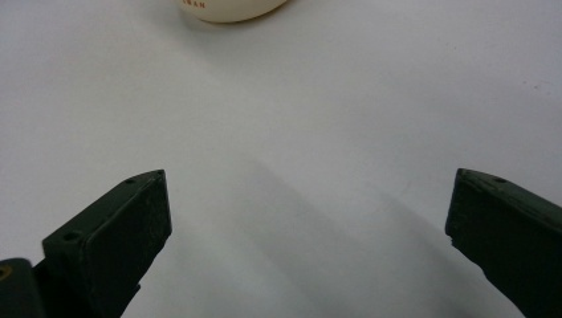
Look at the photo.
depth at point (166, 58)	7.4in
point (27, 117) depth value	7.2in
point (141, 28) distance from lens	8.2in
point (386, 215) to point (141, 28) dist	8.1in
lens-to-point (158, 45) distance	7.7in
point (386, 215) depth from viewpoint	4.7in
